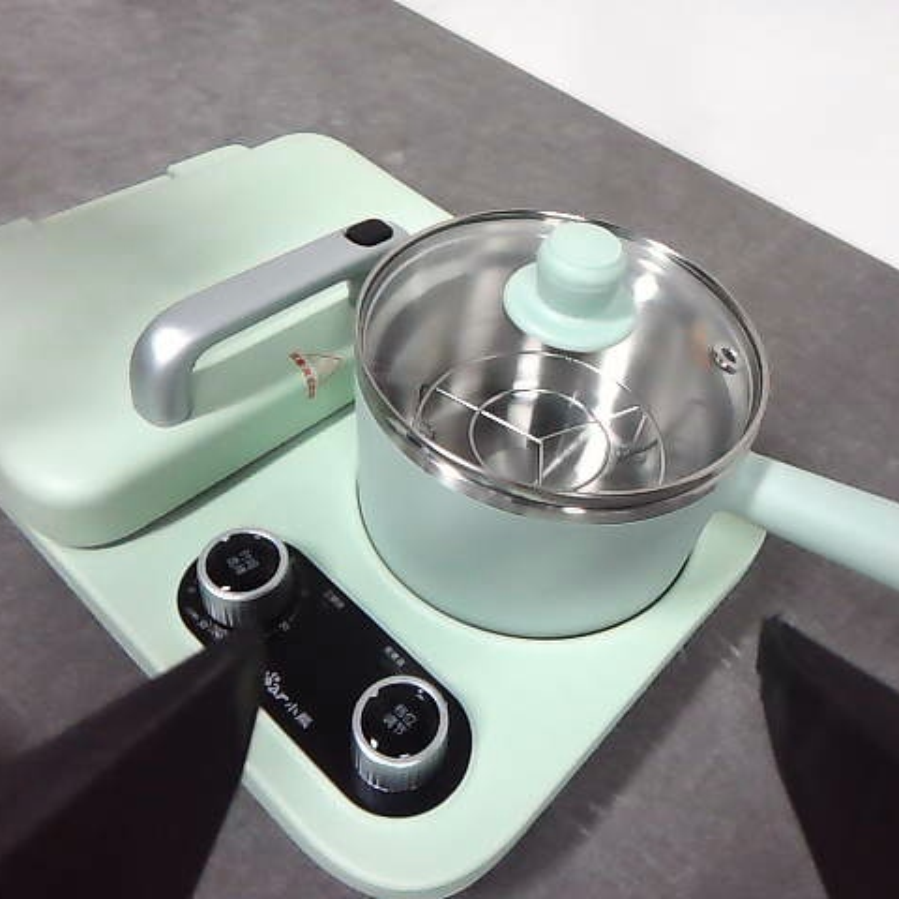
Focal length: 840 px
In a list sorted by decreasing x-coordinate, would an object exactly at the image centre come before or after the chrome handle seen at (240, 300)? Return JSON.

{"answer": "before"}

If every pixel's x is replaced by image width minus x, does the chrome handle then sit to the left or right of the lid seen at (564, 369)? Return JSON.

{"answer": "right"}

